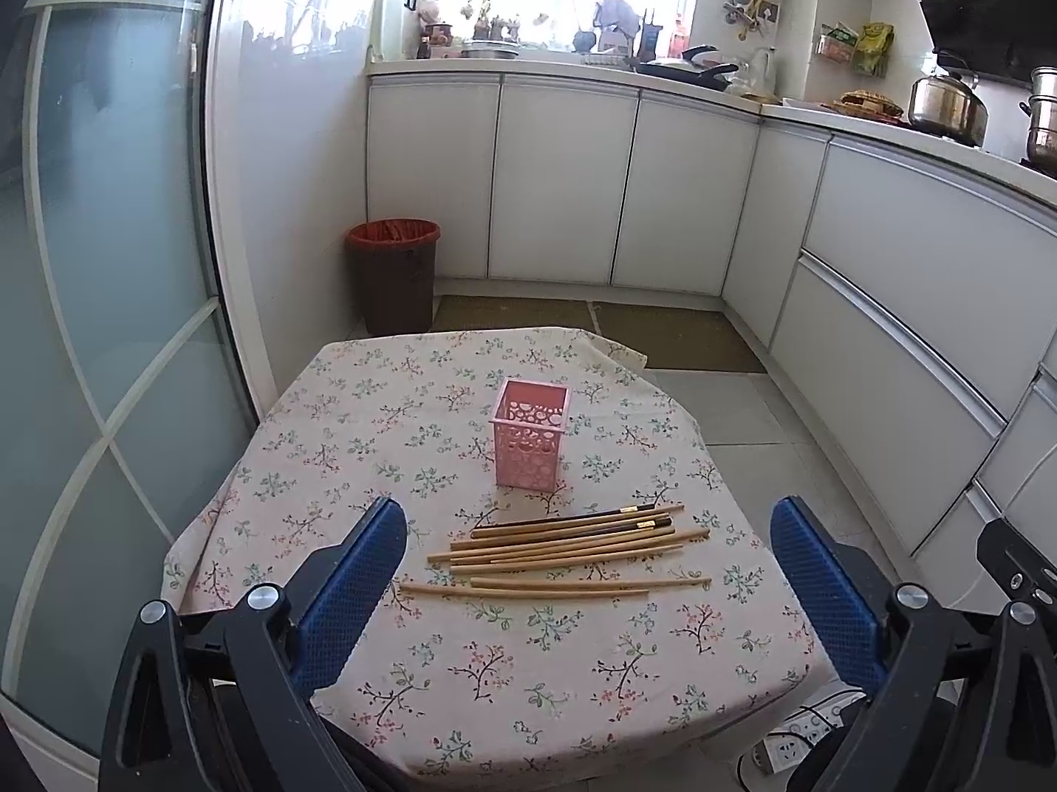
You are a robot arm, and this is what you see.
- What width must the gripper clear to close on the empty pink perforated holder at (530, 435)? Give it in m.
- 0.072 metres
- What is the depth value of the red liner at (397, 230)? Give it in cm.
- 122.7 centimetres
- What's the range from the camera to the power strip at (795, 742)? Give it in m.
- 0.444 metres
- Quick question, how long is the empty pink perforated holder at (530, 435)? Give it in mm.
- 124 millimetres
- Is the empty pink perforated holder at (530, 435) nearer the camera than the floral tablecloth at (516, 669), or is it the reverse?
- The floral tablecloth
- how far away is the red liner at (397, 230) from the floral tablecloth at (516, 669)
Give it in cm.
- 124.4 centimetres
